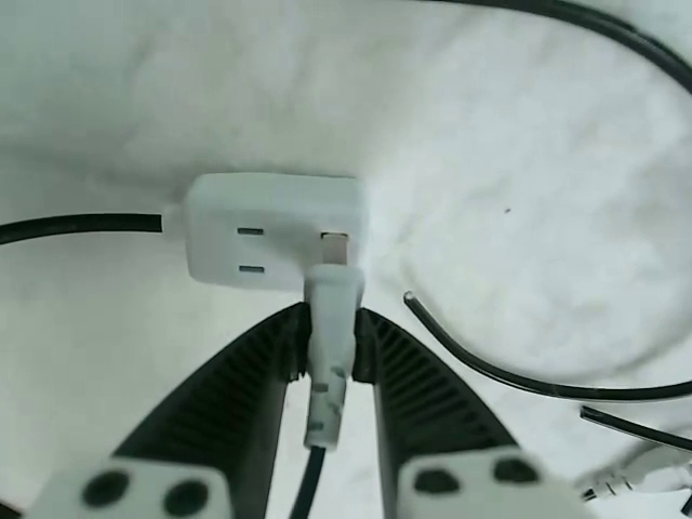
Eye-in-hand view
A string stretched from the spot at (x=667, y=416) to the white plug at pixel (x=330, y=357) would measure 12.7 cm.
From the lens, the white plug at pixel (x=330, y=357) is about 12.2 cm away.
The distance between the lens and the spot at (x=131, y=309) is 16.0 cm.
The distance from the camera to the spot at (x=678, y=271) is 13.8 cm.
Taking depth into account, the spot at (x=600, y=101) and the spot at (x=678, y=271) are 5.8 cm apart.
The camera sees the spot at (x=600, y=101) at a depth of 11.6 cm.
The additional distance from the camera to the spot at (x=566, y=423), beyond the spot at (x=451, y=145), is 5.1 cm.
From the lens, the spot at (x=667, y=416) is about 16.8 cm away.
